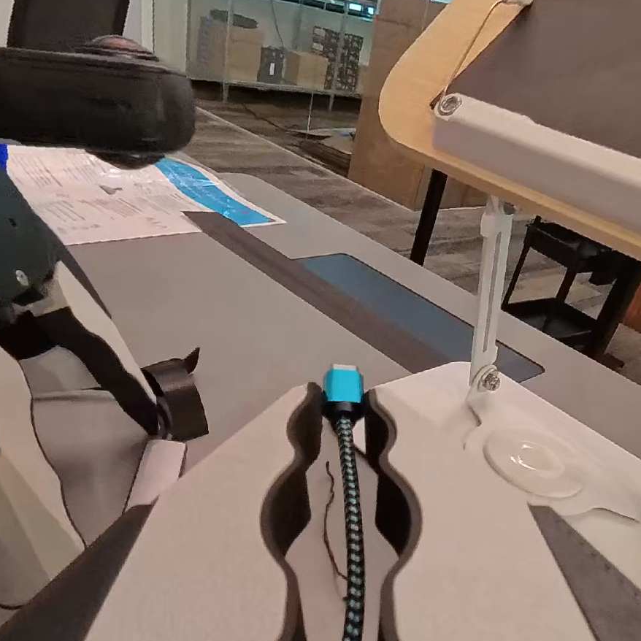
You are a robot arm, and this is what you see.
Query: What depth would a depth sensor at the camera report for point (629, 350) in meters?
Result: 2.36
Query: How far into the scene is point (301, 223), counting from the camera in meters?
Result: 0.71
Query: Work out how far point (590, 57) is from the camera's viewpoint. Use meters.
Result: 0.30
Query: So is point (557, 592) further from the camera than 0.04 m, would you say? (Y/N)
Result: Y
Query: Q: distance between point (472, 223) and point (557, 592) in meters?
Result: 3.73
